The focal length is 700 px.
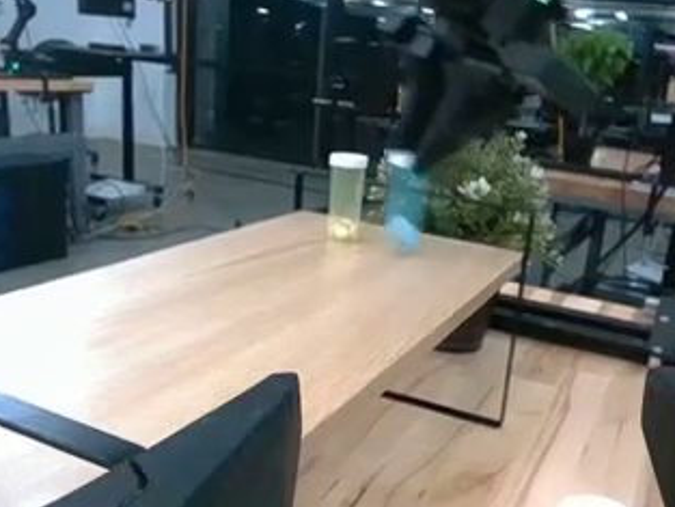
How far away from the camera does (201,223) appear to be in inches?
145.73

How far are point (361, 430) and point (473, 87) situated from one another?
27.4 centimetres

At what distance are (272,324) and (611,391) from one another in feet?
1.345

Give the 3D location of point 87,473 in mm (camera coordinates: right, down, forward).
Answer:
(-77, 68, 221)

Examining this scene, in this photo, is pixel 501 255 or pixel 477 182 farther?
pixel 477 182

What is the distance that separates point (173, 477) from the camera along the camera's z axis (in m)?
0.071

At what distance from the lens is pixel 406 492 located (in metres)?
0.466

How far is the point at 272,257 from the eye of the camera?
0.460 m

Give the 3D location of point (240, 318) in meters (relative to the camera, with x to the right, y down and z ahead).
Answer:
(-0.048, 0.033, 0.357)

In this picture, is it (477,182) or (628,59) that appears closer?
(477,182)

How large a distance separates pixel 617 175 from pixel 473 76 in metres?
1.909

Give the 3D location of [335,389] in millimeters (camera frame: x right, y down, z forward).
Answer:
(0, 56, 288)

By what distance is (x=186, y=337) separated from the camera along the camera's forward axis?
0.329 metres

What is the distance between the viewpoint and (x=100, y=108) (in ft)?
14.139

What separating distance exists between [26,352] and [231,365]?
84mm

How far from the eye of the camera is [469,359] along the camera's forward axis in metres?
0.685

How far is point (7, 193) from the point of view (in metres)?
3.011

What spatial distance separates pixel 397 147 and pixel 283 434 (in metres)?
0.403

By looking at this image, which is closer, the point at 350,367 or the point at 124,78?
the point at 350,367

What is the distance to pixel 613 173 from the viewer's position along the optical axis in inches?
85.39

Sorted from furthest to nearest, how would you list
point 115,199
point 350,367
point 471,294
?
point 115,199, point 471,294, point 350,367

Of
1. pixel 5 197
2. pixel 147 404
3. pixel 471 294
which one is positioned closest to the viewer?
pixel 147 404

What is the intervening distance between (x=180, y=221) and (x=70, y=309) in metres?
3.443
